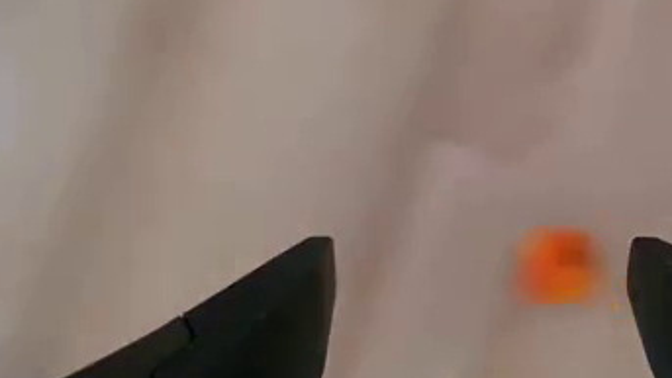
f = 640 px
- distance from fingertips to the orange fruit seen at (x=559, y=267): 170 mm.
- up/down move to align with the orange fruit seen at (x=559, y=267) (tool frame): Down: 80 mm.
